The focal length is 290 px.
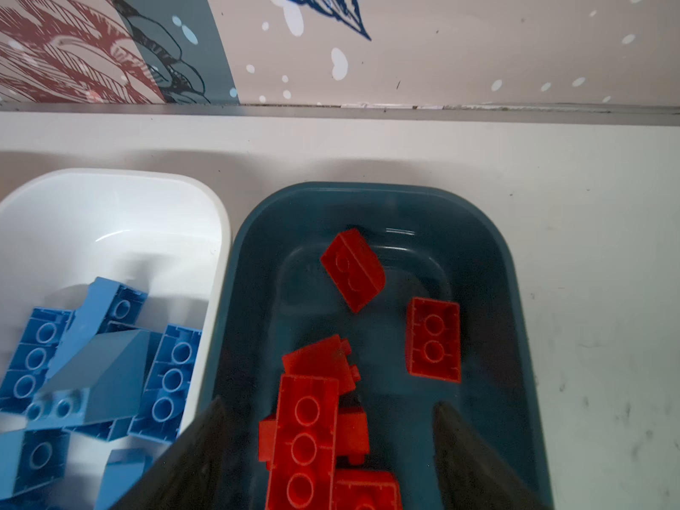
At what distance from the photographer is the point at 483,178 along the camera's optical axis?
0.26 meters

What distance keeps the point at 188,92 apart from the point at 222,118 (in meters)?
0.07

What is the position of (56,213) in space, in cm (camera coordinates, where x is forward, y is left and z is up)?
(19.9, 20.6, 2.8)

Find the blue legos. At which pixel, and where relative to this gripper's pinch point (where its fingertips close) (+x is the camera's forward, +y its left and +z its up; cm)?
[169,375], offset (9.2, 10.9, -2.6)

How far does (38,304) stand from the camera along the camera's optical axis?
20.1 centimetres

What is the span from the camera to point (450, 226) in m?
0.20

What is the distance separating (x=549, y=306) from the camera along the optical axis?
22.6 cm

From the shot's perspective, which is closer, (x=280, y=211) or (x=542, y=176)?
(x=280, y=211)

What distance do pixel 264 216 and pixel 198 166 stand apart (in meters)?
0.14

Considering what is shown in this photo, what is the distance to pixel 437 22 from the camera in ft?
0.83

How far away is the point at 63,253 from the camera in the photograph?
0.21m

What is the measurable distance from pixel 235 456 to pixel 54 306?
178mm

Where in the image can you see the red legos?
(306, 441)

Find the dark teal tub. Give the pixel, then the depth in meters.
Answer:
(363, 189), 0.183 meters

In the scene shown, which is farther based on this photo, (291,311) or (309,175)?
(309,175)

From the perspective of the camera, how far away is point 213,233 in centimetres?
22.8

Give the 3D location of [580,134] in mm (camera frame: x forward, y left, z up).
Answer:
(281, -229, 108)

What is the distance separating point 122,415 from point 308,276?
140mm

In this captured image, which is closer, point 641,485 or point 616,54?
point 641,485

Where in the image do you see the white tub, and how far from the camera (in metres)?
[99,177], 0.188 metres

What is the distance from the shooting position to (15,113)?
0.29 metres
